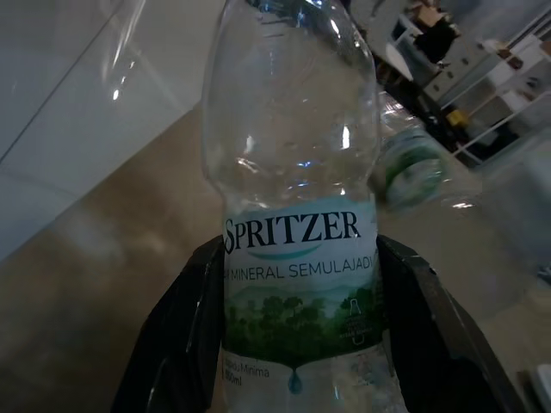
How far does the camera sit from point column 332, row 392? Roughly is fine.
~79 millimetres.
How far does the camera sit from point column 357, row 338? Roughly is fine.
~81 millimetres.
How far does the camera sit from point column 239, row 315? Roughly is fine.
~85 millimetres.
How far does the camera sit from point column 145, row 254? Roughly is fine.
~171 millimetres.
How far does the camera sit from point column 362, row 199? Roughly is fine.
~93 millimetres.
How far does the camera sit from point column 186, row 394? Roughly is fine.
~70 millimetres.
